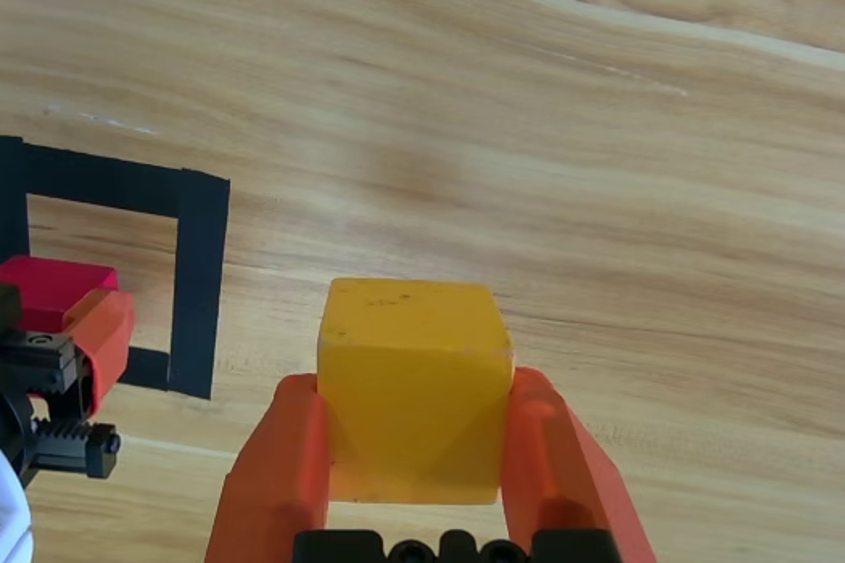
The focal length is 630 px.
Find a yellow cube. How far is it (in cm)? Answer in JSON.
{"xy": [412, 351], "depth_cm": 12.8}
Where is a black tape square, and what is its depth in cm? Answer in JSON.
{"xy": [16, 168], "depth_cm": 25.2}
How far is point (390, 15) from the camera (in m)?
0.228
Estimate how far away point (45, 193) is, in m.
0.257
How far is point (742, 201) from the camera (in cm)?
25.6
